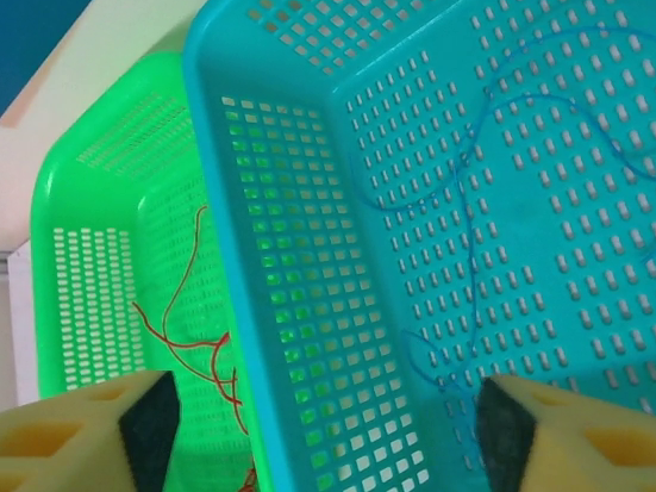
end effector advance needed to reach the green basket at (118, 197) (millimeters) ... 359
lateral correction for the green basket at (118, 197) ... left
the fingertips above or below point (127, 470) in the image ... above
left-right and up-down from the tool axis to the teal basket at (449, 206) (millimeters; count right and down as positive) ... 74, 44
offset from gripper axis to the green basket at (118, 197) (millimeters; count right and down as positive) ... -208, 110
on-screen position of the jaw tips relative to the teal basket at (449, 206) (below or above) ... below
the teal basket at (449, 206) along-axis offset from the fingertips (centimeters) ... 19.1
